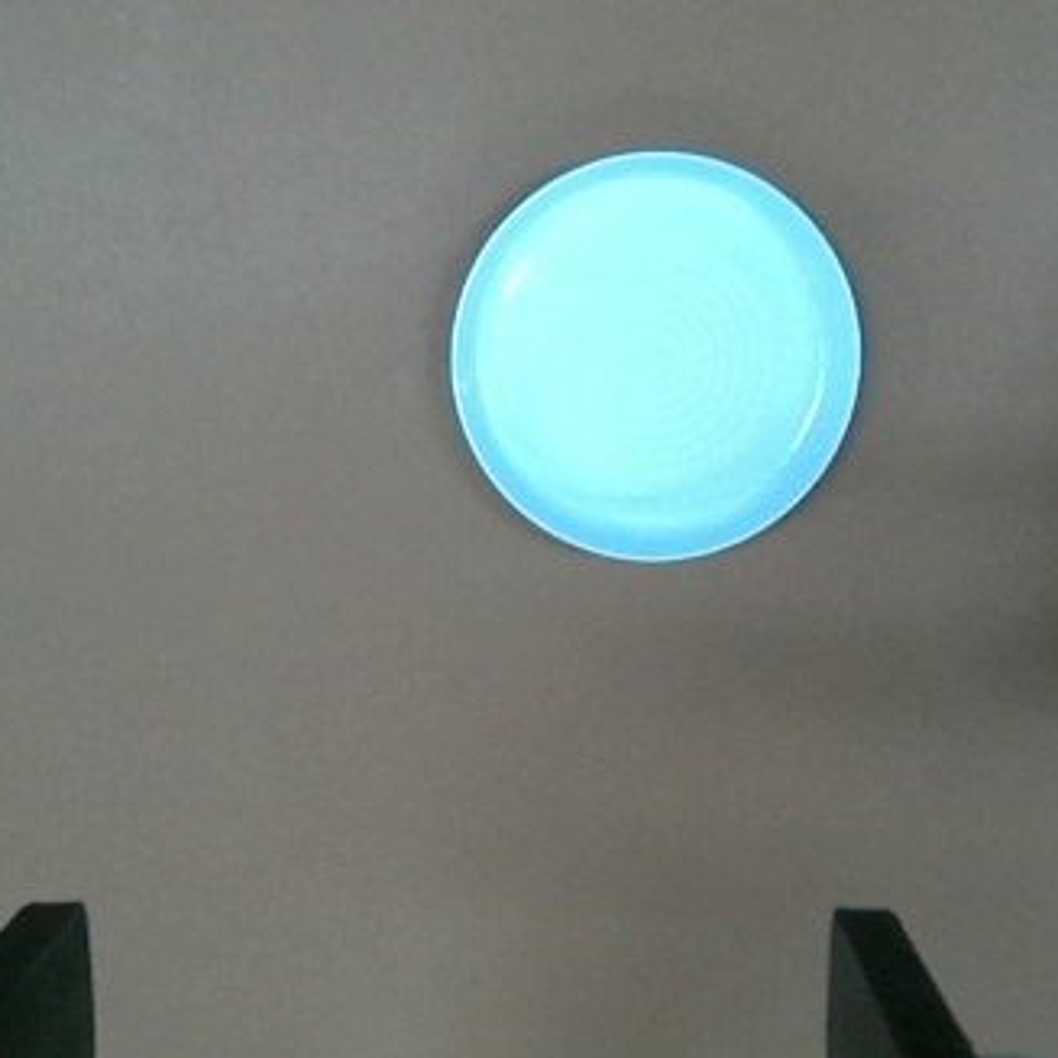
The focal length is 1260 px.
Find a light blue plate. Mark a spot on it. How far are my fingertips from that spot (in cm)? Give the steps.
Where the fingertips would meet: at (459, 979), depth ≈ 16.4 cm
Light blue plate: at (651, 315), depth ≈ 58.0 cm
Forward = object depth - fingertip depth = 58.0 - 16.4 = 41.6 cm
Right of the fingertips ≈ 6.3 cm
Down from the fingertips ≈ -15.0 cm
Total distance = √(forward² + right² + down²) = √(41.6² + 6.3² + (-15.0)²) = 44.7 cm
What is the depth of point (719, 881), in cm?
63.0
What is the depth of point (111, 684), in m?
0.627
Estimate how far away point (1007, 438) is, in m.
0.590
